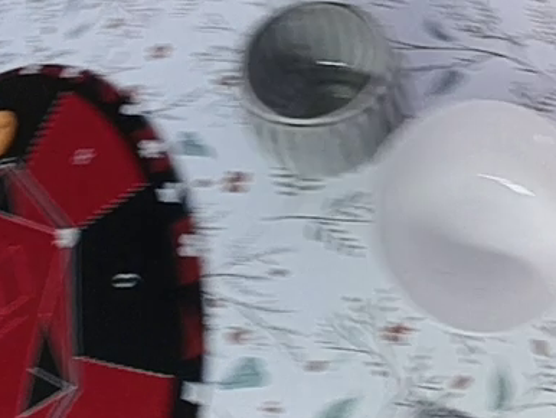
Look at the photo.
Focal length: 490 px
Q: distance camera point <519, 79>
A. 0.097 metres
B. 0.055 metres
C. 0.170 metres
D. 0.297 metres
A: D.
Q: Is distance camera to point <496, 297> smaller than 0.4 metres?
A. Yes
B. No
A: A.
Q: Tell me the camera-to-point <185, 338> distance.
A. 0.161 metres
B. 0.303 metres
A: B.
